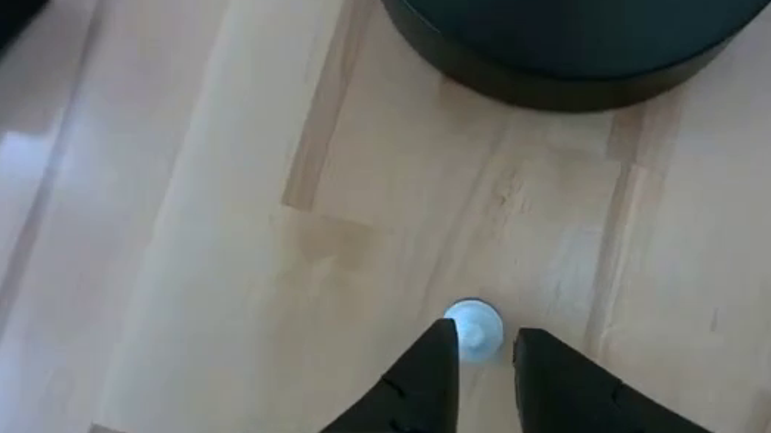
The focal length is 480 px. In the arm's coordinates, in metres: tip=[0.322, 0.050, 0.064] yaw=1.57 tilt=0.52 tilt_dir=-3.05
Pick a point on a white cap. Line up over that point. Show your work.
White cap: pixel (475, 317)
Spot straight below the gripper: (486, 342)
Error right in the image ≈ -0.004 m
Error up in the image ≈ 0.008 m
Image right, in the arm's axes = (cos(yaw), sin(yaw)) = (cos(1.57), sin(1.57)) = (0.001, 1.000)
Image up, in the arm's axes = (-sin(yaw), cos(yaw)) = (-1.000, 0.001)
Move = error right · image right + error up · image up = -0.004 · (0.001, 1.000) + 0.008 · (-1.000, 0.001) = (-0.008, -0.004) m
Target = tip + move = (0.322, 0.050) + (-0.008, -0.004) = (0.314, 0.046) m
Distance to move = √((-0.008)² + (-0.004)²) = 0.009 m
Already lined up (within 0.02 m)? 0.009 < 0.02, so yes
